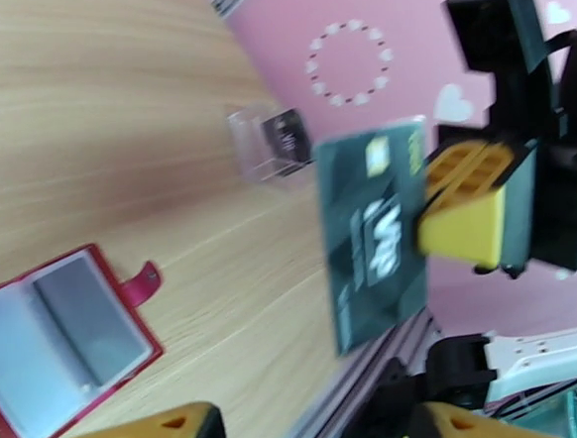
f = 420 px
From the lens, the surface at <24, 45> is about 13.2in away.
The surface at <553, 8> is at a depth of 20.5in.
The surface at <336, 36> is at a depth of 28.7in.
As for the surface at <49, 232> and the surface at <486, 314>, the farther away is the surface at <486, 314>.
